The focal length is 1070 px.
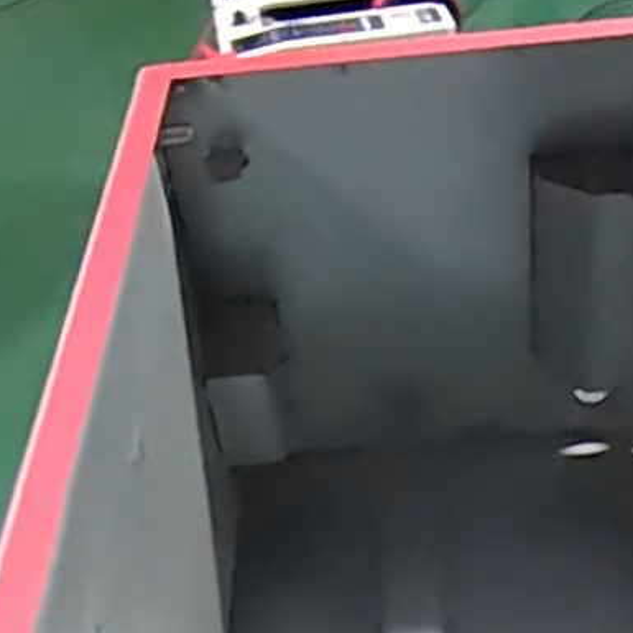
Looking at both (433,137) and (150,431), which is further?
(433,137)

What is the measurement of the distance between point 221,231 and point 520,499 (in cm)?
28.2

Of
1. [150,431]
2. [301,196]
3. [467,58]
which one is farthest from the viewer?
[301,196]

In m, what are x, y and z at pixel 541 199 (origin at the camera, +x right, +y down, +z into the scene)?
(0.131, -0.068, 0.618)

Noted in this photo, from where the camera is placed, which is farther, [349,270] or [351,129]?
[349,270]

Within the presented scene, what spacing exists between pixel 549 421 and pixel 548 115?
0.238 meters

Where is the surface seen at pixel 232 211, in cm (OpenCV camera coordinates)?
(-4.8, -6.0, 61.2)

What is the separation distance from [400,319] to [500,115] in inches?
6.56

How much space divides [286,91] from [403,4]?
1.415 ft

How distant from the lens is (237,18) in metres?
0.971

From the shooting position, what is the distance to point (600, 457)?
73.6cm

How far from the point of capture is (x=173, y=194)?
58.2 centimetres

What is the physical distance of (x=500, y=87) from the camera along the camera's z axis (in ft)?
1.861

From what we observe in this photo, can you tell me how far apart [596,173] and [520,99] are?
7.3cm

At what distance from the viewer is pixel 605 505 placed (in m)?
0.730

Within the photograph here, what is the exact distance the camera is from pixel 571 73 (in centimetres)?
56.6

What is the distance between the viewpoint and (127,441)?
45.1 centimetres

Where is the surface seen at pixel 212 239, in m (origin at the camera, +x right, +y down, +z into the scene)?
(-0.060, -0.045, 0.627)

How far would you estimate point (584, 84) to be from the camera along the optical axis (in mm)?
572

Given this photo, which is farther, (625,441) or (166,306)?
(625,441)

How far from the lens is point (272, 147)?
0.583 m

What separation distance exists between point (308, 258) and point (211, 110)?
131 mm

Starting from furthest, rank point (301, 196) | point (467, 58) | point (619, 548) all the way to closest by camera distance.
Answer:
point (619, 548) → point (301, 196) → point (467, 58)
